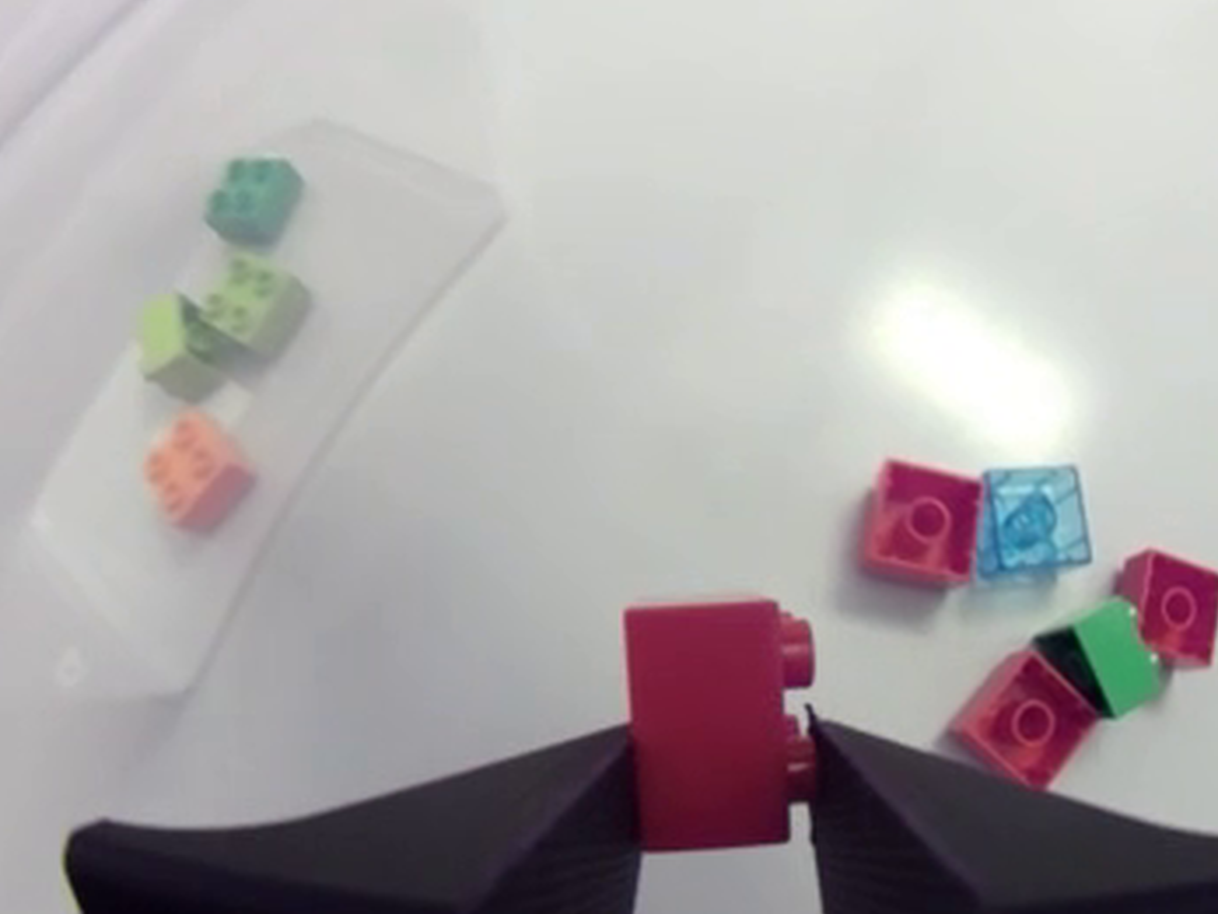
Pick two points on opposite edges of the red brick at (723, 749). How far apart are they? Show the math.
True size ~ 3.2 cm
Edges: (717, 604), (727, 846)
Apparent size = sqrt((727 - 717)**2 + (846 - 604)**2) = 242 px
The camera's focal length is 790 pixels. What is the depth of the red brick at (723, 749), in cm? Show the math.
Distance from the camera = focal length * true size / apparent size = 790 * 3.2 / 242 = 10.4 cm
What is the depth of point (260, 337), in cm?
25.0
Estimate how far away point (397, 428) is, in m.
0.257
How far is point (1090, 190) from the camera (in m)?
0.283
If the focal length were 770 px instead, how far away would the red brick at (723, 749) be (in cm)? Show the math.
Distance from the camera = focal length * true size / apparent size = 770 * 3.2 / 242 = 10.2 cm
